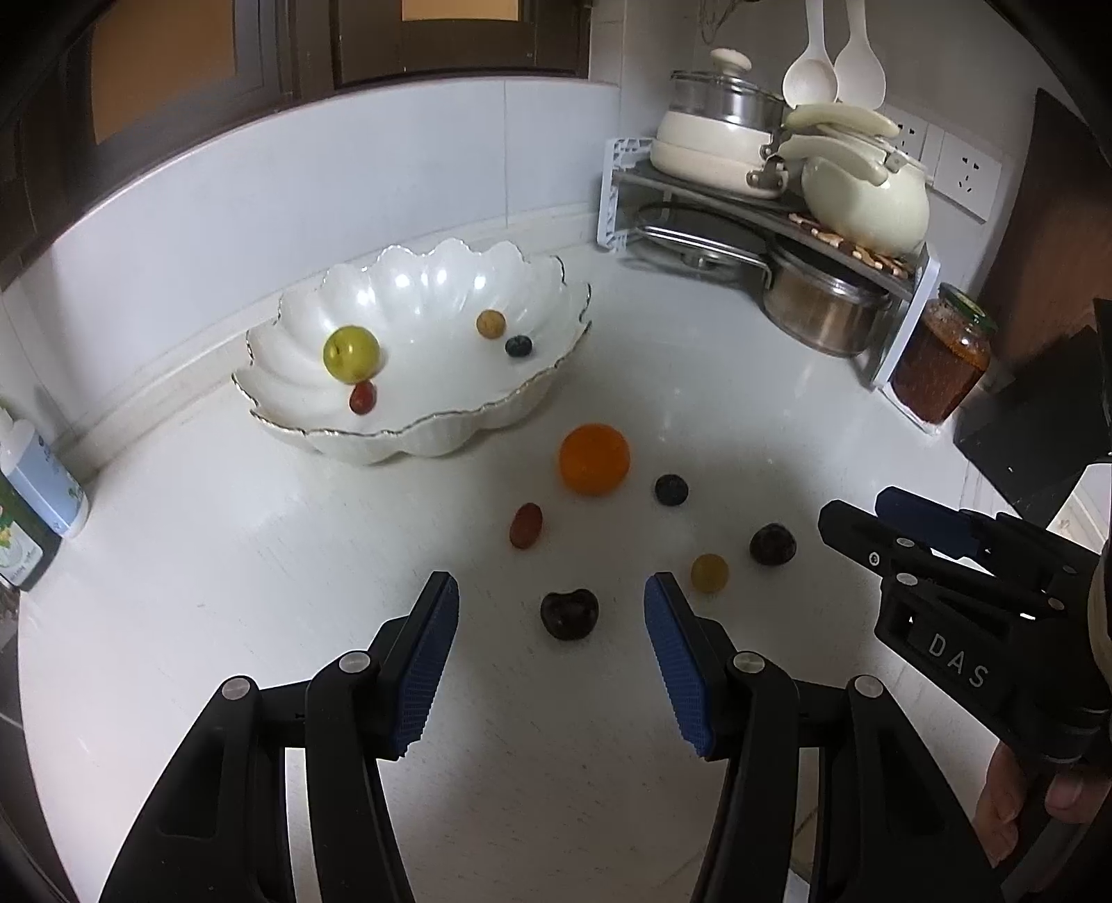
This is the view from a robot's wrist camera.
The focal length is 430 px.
If paper is unrolled rightward across the image from beyond both, which of the dark heart-shaped fruit at (568, 613) or the green-yellow fruit at (352, 353) vanishes under it second?
Answer:
The dark heart-shaped fruit
If pixels are streamed from the bottom row upward, does the dark heart-shaped fruit at (568, 613) arrive after the green-yellow fruit at (352, 353)?
Answer:
No
With a horizontal ruler's zero at the left edge of the photo, which has the larger reading, the green-yellow fruit at (352, 353) or the dark heart-shaped fruit at (568, 613)?
Answer:
The dark heart-shaped fruit
